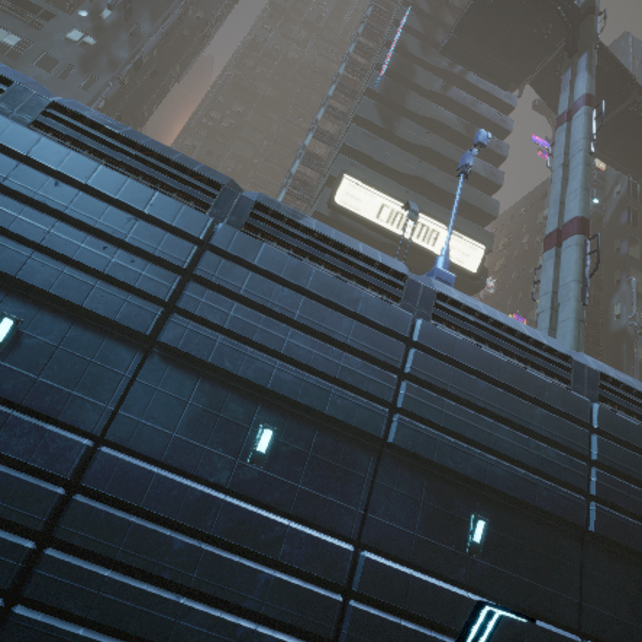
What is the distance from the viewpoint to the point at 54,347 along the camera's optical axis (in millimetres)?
9772

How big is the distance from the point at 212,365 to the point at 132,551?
3882 millimetres

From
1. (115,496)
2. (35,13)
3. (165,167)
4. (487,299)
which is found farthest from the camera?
(487,299)

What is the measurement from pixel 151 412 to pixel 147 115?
119ft

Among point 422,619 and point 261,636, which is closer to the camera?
point 261,636

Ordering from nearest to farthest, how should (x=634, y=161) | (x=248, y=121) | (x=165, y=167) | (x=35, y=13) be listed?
(x=165, y=167) < (x=35, y=13) < (x=634, y=161) < (x=248, y=121)

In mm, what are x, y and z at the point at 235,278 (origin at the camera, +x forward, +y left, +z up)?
(11482, 2156, 1084)

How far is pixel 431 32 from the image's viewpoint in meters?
37.2

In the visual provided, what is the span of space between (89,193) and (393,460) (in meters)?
9.96

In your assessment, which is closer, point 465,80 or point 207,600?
point 207,600

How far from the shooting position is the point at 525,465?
12.7m

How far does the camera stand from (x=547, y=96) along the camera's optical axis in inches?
1390

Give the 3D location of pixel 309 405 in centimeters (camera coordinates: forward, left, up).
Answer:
(1110, 29, -194)

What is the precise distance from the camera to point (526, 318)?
4085 cm

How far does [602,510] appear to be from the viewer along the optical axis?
1296cm

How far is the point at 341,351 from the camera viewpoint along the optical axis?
11.9 meters

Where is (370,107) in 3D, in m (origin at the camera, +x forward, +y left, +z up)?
(31.81, -3.42, 15.05)

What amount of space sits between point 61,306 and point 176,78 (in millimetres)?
38382

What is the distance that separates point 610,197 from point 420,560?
38.9 meters

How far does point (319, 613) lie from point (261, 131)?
205 ft

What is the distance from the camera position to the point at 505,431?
502 inches

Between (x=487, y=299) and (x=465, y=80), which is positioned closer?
(x=465, y=80)

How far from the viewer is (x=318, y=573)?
10008 millimetres
